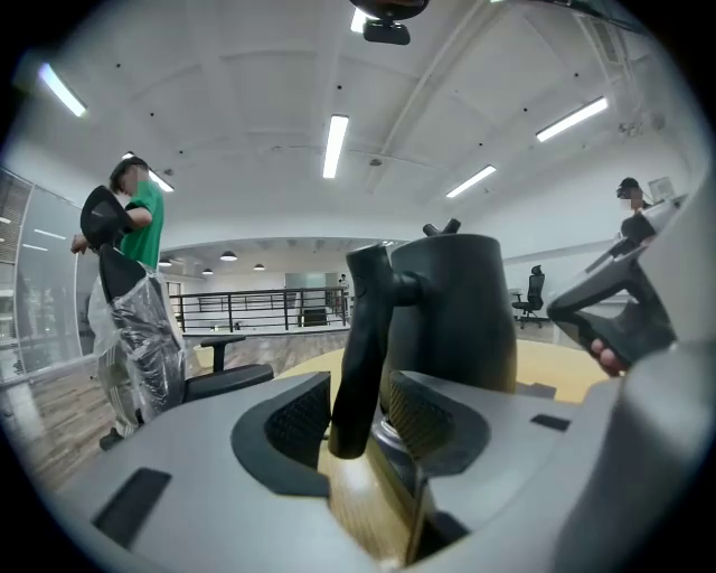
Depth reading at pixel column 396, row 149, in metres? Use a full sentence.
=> Seen from the camera, pixel column 396, row 149 lies at a depth of 2.78 m.
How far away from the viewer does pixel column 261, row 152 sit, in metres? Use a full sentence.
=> In camera coordinates, pixel column 261, row 152 has a depth of 2.62 m.
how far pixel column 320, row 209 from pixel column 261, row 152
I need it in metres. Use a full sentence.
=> The distance separating pixel column 320, row 209 and pixel column 261, row 152 is roughly 1.85 m.
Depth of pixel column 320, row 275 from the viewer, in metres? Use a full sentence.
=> The estimated depth of pixel column 320, row 275 from the camera is 5.73 m.
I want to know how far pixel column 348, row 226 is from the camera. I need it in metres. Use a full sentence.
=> Seen from the camera, pixel column 348, row 226 lies at a depth of 4.07 m.
